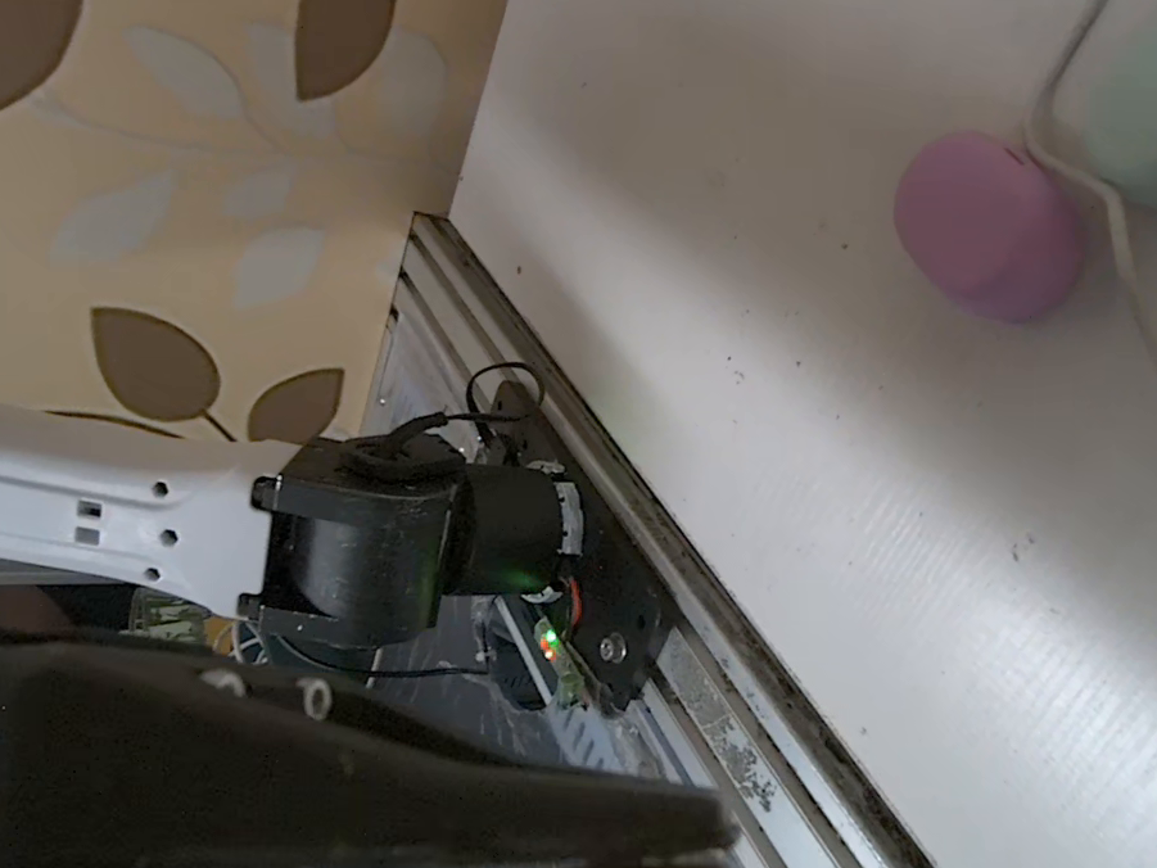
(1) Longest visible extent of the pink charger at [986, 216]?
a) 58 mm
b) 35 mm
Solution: a
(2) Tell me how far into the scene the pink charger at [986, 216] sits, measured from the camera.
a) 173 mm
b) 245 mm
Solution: b
